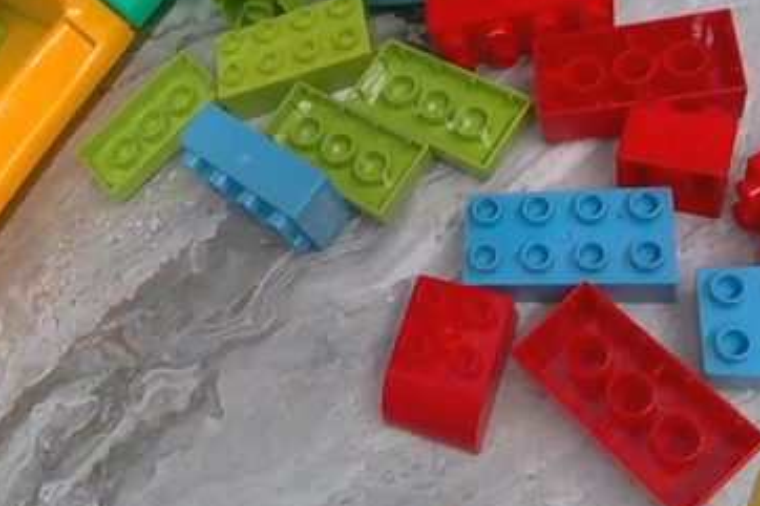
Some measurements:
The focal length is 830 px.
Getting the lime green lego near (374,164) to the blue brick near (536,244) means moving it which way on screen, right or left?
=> Right
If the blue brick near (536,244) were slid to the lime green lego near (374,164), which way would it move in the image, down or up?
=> Up
